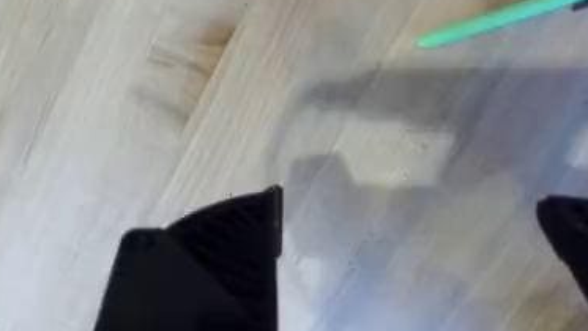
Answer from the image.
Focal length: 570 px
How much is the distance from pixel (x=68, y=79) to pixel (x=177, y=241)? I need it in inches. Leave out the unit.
10.9
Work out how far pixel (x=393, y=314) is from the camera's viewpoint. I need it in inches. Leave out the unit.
13.8
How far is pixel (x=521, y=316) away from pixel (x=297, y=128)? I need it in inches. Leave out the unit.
6.8
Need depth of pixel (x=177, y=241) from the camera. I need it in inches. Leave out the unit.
6.1
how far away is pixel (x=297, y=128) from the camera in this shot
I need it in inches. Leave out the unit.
14.1
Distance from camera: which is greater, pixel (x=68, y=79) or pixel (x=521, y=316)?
pixel (x=68, y=79)
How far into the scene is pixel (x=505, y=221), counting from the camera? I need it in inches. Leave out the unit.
13.2
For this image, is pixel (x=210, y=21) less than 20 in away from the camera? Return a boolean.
True
